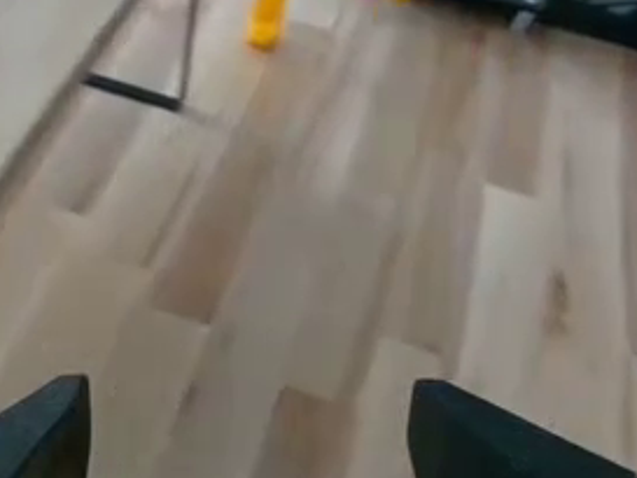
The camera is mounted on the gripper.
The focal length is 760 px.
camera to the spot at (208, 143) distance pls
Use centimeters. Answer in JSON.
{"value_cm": 48.6}
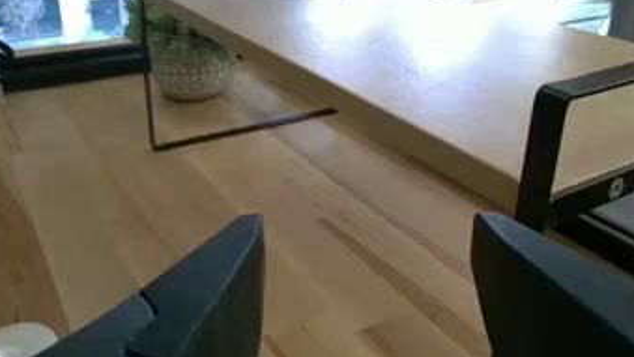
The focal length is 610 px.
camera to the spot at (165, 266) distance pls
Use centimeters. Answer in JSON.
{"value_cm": 39.5}
